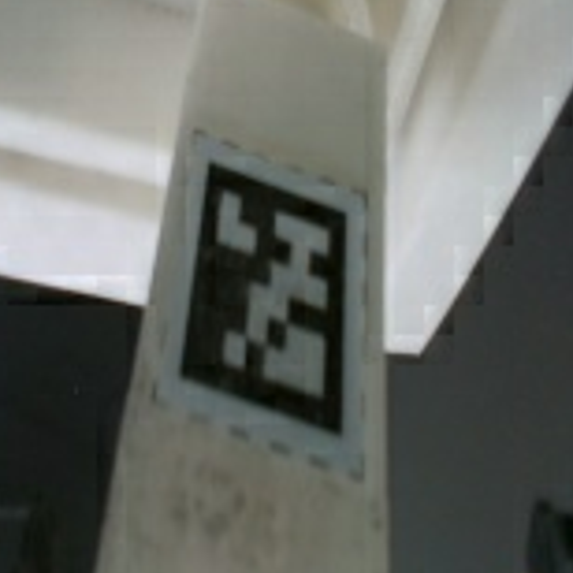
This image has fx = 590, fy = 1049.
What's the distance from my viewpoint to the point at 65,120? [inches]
about 4.6 in
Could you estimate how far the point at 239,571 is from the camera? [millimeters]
about 62 mm
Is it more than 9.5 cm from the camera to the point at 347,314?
nope
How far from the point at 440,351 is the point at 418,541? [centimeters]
about 10.3 cm
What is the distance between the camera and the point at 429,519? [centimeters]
about 28.9 cm
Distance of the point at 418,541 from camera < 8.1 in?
nope
